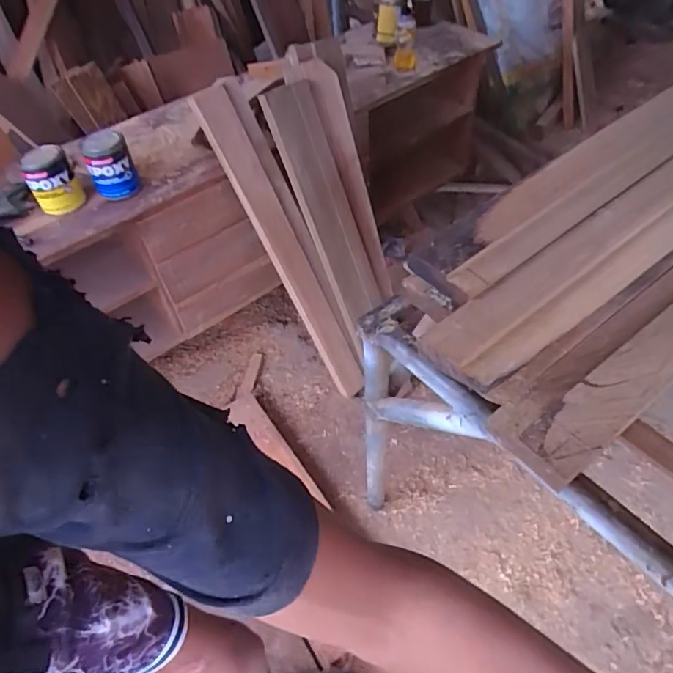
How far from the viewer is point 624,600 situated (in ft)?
4.18

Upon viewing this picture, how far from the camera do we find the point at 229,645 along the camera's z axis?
73.4 centimetres

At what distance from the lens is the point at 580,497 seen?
68.9 centimetres

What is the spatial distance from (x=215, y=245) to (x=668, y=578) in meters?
1.19

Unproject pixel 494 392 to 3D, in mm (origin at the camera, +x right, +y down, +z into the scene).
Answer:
(219, 78, 742)

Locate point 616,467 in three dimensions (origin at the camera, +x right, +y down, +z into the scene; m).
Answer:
(0.784, 0.367, 1.500)

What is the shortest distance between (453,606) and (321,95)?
1129mm

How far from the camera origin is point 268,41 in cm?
237.3

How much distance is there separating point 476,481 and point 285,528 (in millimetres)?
1334

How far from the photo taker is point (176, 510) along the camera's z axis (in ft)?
0.72

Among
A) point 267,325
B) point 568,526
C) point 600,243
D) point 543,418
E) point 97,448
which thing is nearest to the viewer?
point 97,448

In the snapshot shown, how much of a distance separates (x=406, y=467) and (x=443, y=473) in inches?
4.24

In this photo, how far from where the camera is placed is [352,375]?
166.2cm

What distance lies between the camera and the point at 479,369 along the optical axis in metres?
0.72

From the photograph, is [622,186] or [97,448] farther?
[622,186]

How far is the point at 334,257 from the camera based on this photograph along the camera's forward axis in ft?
4.83

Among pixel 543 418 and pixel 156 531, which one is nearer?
pixel 156 531

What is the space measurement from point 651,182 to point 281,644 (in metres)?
1.20

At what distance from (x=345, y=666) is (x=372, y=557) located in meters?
1.03

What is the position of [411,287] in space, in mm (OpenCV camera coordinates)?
(124, -82, 884)

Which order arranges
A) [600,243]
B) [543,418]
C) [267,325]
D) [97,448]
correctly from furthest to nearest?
[267,325] > [600,243] > [543,418] > [97,448]

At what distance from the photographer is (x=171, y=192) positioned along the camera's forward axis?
1271 millimetres

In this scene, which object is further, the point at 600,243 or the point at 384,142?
the point at 384,142
